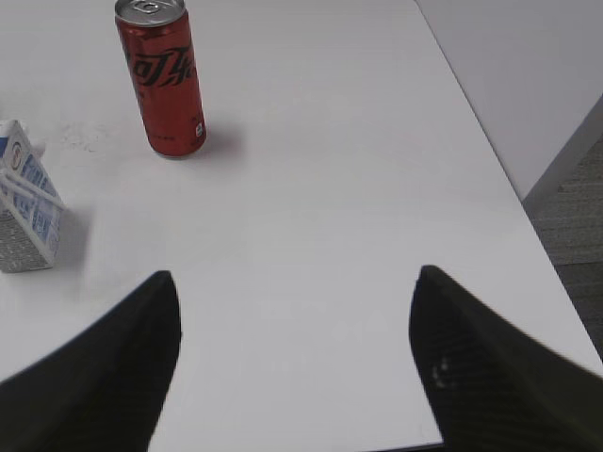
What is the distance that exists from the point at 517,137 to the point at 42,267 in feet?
1.430

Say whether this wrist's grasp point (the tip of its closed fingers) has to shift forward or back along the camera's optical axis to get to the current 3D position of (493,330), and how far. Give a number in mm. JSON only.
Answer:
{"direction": "back", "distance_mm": 33}

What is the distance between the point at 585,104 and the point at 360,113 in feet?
0.712

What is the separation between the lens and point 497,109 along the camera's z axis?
481 mm

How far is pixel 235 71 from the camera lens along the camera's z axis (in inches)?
21.28

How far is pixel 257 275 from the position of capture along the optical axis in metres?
0.381

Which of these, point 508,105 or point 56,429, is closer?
point 56,429

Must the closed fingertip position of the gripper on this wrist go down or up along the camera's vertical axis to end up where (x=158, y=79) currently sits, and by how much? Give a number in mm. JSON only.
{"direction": "up", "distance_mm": 132}

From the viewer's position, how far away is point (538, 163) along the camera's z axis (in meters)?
0.421

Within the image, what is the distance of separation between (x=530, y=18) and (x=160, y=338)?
438 millimetres

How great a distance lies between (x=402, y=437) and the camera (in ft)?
1.027

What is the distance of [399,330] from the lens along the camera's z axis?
35.9 centimetres

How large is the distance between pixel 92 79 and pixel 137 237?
0.225m

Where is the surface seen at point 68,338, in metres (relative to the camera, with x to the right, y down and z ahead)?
(-0.172, 0.095, 0.340)

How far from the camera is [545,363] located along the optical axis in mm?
77

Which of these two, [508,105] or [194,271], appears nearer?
[194,271]

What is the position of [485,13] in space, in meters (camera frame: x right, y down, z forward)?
(0.190, -0.204, 0.486)

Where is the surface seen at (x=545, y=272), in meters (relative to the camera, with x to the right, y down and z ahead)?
(0.207, 0.055, 0.400)

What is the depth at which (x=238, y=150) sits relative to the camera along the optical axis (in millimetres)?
465

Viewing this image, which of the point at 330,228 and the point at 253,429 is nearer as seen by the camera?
the point at 253,429

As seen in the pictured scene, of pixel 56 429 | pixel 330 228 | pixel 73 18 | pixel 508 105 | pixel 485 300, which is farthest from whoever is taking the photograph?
pixel 73 18

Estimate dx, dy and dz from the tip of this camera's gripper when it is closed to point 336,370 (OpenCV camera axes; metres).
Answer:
(0.025, 0.092, 0.217)

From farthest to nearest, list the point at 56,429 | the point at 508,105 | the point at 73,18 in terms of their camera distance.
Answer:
the point at 73,18 → the point at 508,105 → the point at 56,429

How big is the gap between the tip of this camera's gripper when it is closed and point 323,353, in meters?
0.239

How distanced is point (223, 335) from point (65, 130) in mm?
274

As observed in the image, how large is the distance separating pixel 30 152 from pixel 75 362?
12.44 inches

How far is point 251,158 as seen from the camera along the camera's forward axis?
45.9 centimetres
